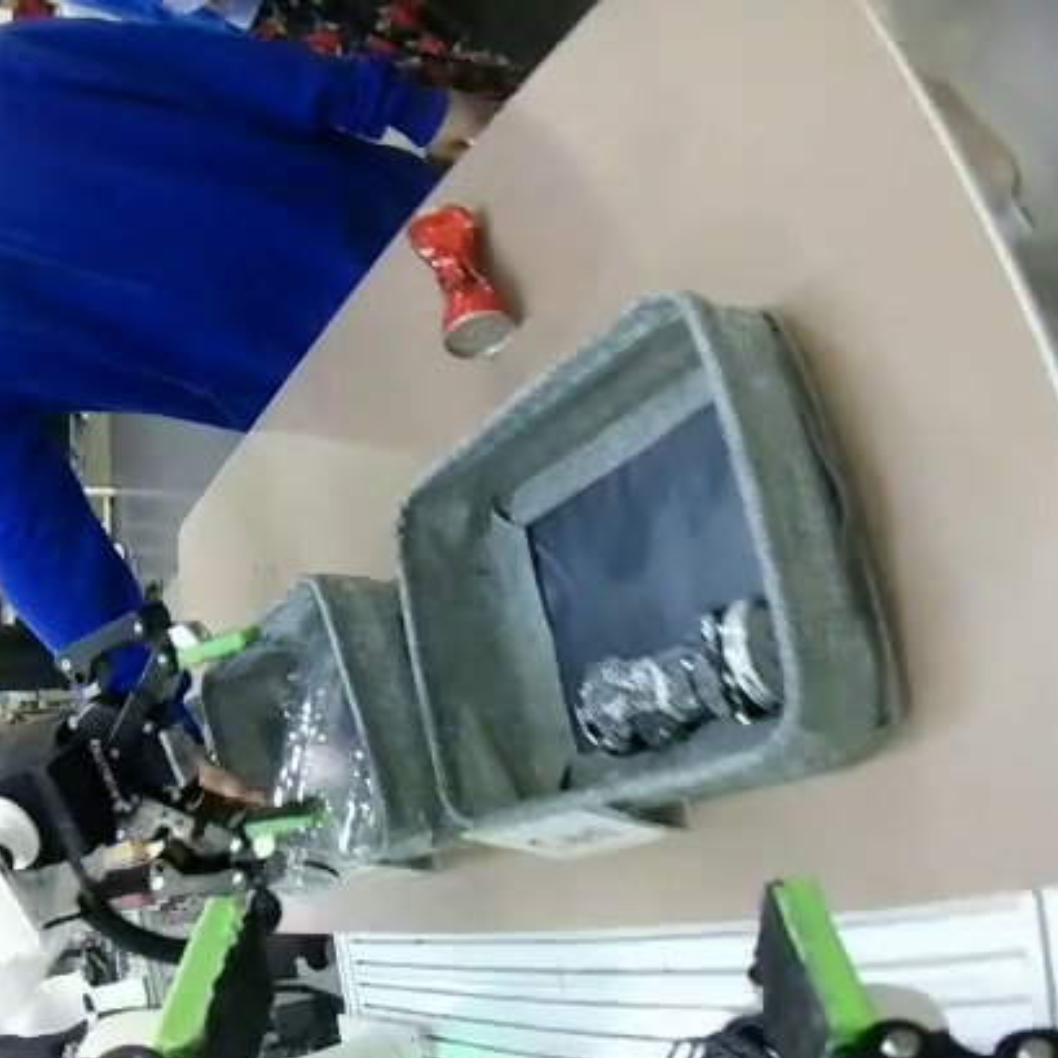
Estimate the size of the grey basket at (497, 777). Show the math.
Physical span ≈ 22.9 cm
Edge pixels: (574, 355), (684, 796)
Span in pixels = √((684 - 574)² + (796 - 355)²) = 455 px
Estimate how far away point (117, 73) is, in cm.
71.9
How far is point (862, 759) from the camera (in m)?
0.429
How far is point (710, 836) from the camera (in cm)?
51.5
